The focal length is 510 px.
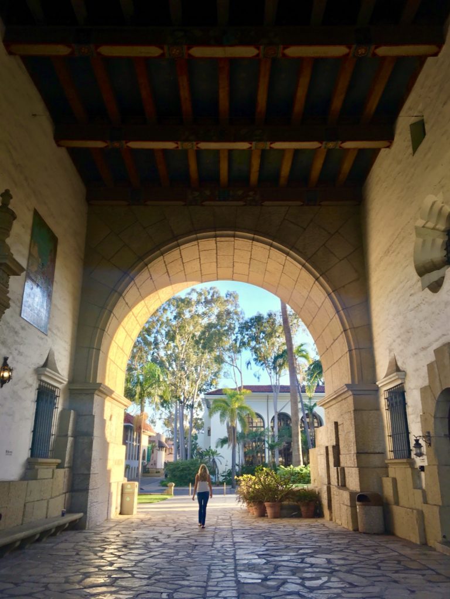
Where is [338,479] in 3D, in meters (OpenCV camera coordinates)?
(2.16, 3.43, 9.73)

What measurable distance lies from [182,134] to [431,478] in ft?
21.2

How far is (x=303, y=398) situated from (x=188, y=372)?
8.67 metres

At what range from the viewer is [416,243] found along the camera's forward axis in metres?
7.40

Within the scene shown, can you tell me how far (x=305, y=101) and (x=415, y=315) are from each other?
12.9 feet

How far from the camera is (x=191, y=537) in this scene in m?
7.91

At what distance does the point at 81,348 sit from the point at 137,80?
498 centimetres

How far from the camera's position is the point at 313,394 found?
116 ft

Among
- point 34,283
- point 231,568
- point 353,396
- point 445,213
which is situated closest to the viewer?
point 231,568

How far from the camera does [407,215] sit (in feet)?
25.6

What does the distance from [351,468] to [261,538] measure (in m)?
2.26

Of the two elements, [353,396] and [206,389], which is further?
[206,389]

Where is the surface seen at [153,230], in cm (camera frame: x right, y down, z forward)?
(-147, -144, 1060)

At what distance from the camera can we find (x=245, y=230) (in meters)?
10.6

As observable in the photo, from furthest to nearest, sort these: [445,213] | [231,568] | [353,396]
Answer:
[353,396] → [445,213] → [231,568]

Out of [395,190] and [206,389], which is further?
[206,389]

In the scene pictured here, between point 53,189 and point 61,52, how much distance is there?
2350 mm

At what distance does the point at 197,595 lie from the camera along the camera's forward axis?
4.34 m

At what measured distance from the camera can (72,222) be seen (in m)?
9.71

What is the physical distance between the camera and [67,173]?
30.8 ft

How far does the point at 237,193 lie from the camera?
1056cm

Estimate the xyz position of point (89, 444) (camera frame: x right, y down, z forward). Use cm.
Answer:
(-242, 260, 919)

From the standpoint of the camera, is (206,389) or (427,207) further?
(206,389)
